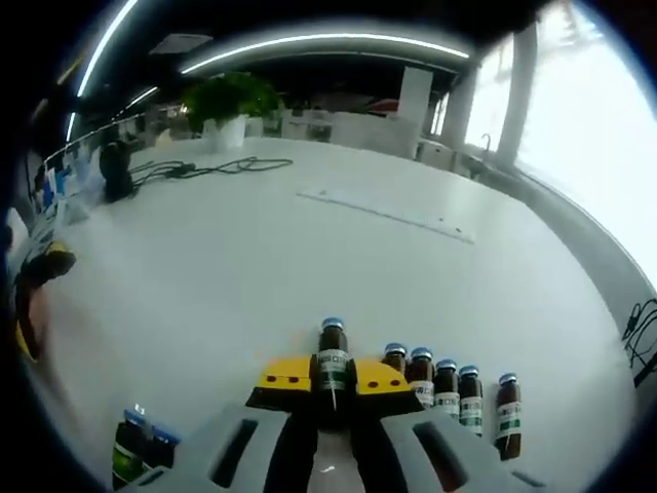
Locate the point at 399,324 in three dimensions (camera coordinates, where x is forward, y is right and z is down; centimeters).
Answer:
(16.0, 4.8, 5.6)

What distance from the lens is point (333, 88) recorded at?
3.928m

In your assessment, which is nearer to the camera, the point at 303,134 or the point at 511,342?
the point at 511,342

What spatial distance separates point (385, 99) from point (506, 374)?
5254 mm

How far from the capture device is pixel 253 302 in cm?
16.0

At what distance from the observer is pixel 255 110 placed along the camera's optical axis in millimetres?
556

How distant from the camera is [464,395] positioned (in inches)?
3.78

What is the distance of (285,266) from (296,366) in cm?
12.4

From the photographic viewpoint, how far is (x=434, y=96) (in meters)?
3.657

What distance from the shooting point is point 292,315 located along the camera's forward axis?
156mm

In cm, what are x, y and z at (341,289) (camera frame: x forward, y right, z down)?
(18.5, 0.2, 3.1)

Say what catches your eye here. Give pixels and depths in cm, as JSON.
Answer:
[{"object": "white desk", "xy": [257, 267], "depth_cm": 19.4}]

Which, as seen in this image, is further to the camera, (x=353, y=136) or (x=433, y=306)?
(x=353, y=136)

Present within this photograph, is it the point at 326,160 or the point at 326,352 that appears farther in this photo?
the point at 326,160

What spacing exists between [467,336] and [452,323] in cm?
1.9

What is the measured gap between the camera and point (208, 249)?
20.7 centimetres

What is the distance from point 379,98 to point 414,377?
5264mm

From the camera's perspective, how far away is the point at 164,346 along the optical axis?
10.9 cm
